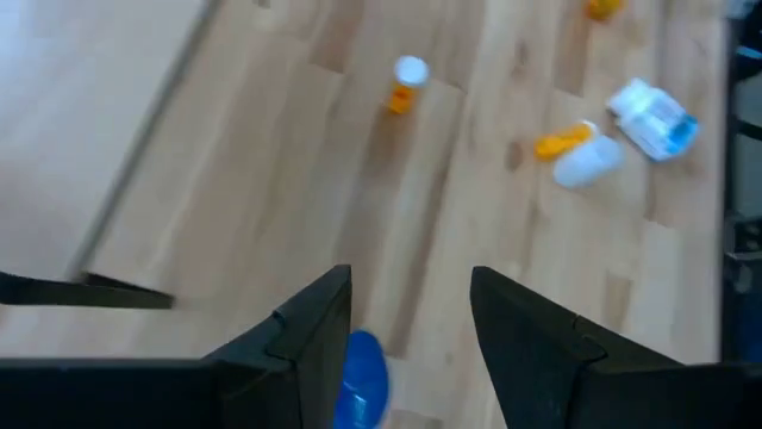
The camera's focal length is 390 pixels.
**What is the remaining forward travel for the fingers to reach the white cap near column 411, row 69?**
approximately 26.2 cm

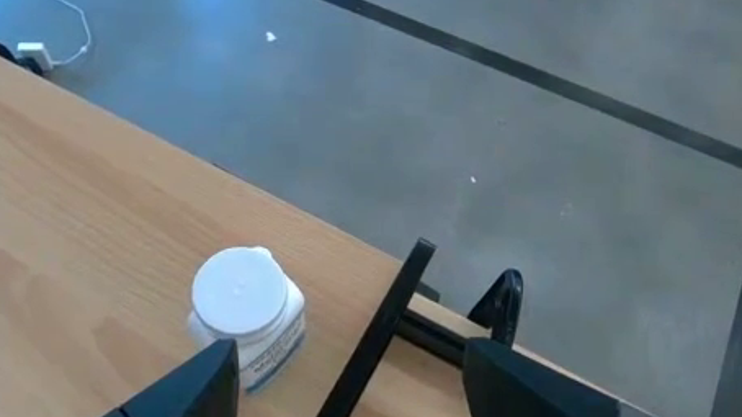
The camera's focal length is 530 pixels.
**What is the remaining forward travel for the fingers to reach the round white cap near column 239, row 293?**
approximately 10.7 cm

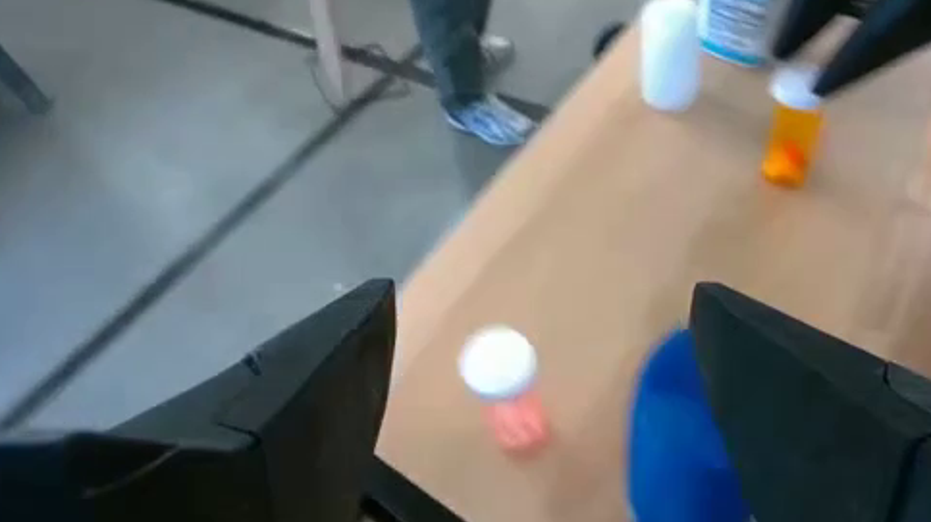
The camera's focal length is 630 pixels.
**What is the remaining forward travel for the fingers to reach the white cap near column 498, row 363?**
approximately 9.3 cm

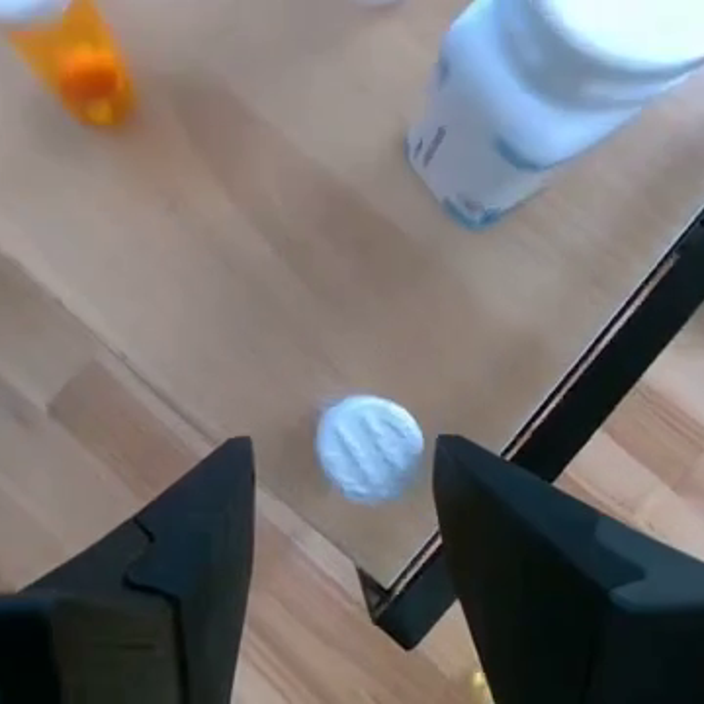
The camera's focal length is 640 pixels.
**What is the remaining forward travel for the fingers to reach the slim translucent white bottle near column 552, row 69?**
approximately 2.5 cm

